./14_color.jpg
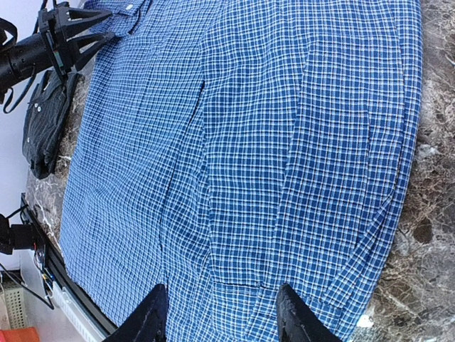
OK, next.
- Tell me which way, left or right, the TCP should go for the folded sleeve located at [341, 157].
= right
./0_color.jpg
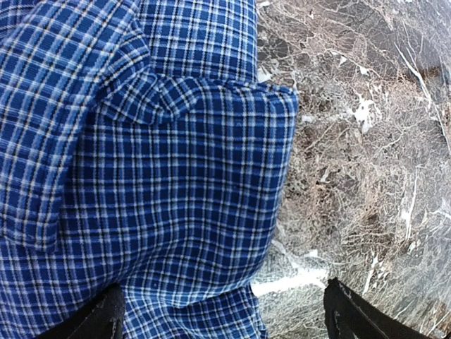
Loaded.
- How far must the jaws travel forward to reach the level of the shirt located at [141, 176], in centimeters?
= 1.5
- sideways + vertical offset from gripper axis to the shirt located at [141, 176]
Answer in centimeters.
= left by 3.1, up by 5.0
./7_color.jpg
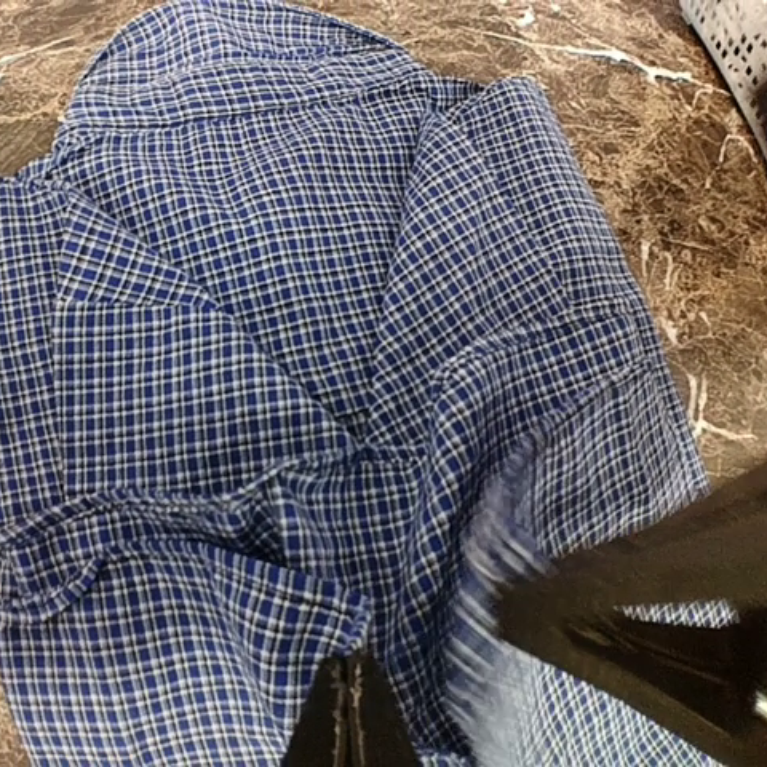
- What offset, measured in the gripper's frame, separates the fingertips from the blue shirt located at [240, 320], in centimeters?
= left by 3.9, up by 2.7, forward by 13.2
